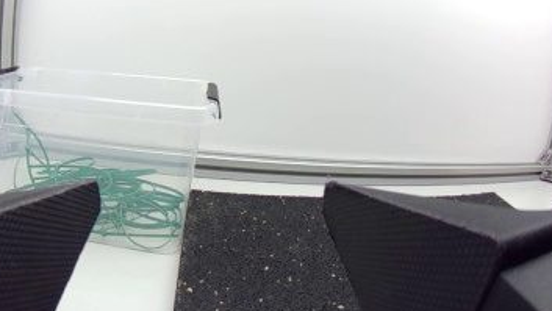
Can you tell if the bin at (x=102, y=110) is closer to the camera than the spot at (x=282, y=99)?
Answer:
yes
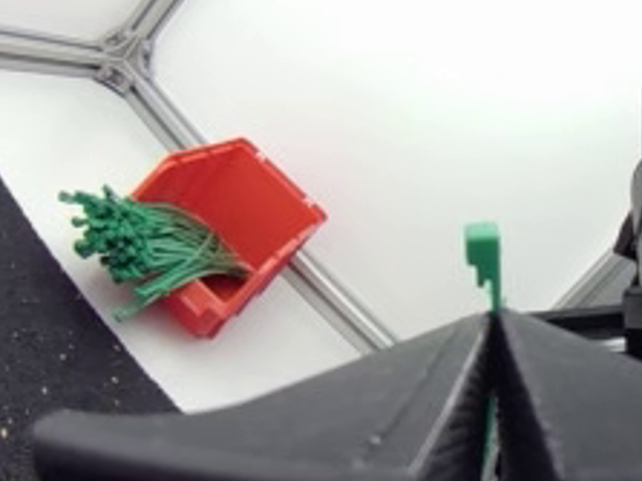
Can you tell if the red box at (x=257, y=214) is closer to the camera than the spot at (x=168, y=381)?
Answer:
no
